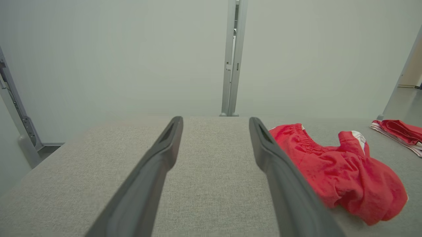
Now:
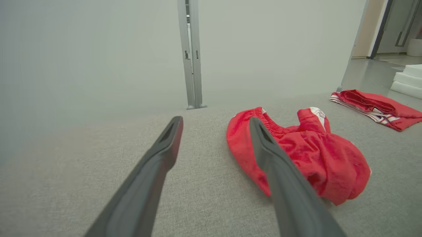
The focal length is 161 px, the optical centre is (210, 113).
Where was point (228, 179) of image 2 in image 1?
[264, 184]
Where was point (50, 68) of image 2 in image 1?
[111, 65]
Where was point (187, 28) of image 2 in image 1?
[232, 40]
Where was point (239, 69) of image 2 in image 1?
[276, 84]
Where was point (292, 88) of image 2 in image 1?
[328, 109]
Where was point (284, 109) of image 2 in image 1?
[320, 129]
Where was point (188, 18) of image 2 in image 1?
[234, 31]
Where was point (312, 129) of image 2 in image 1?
[352, 151]
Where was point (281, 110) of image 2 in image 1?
[318, 130]
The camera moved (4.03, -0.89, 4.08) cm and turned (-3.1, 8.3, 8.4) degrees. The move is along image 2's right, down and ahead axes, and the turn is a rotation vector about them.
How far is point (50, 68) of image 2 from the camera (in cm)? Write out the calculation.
Same point in image 1: (111, 65)
Lens distortion: too large to triangulate
Depth by eye ≈ 59.7 cm
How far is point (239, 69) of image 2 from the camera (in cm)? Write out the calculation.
Same point in image 1: (276, 84)
Lens distortion: small
Corrected for the turn = (276, 84) rotated by (3.1, -8.3, -8.4) degrees = (246, 69)
Disparity in x = 246 - 239 = 7 px, too small to triangulate
Depth by eye ≈ 80.9 cm
